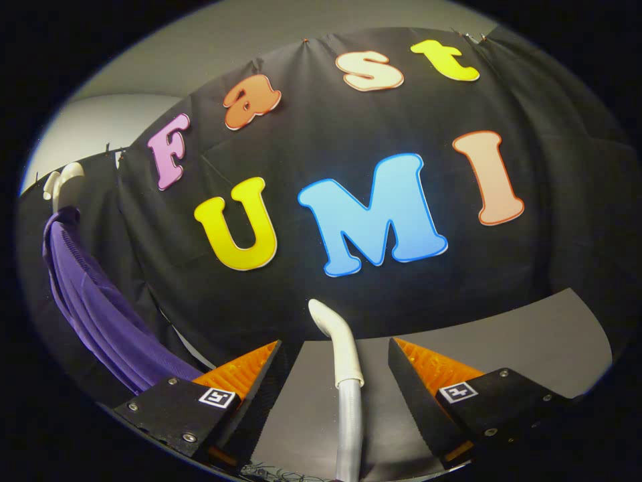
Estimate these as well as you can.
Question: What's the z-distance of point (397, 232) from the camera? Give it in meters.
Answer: 0.529m

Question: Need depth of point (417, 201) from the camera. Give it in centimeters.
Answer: 49.0cm

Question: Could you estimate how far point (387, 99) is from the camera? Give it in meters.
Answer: 0.441m

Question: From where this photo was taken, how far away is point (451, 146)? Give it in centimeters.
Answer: 42.1cm

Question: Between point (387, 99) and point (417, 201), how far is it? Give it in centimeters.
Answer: 32.7cm

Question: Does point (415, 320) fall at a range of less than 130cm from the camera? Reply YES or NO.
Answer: YES

